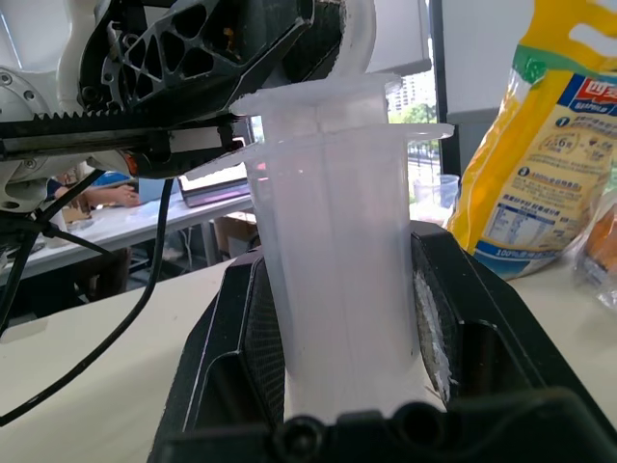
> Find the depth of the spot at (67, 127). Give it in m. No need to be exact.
0.11 m
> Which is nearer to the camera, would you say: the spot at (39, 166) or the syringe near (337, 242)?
the syringe near (337, 242)
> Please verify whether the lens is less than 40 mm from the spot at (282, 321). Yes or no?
no
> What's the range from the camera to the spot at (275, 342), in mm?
80 mm
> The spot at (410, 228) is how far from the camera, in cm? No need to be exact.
8 cm
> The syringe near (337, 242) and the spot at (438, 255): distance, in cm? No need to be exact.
2 cm
